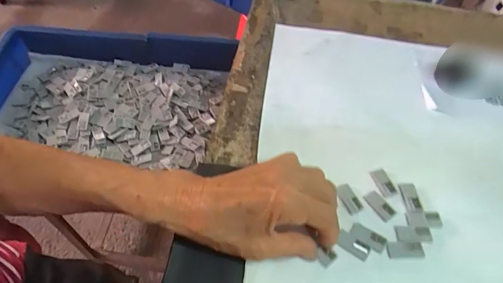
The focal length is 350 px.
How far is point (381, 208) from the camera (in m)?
0.300
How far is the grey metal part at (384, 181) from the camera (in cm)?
31.5
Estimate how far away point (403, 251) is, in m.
0.277
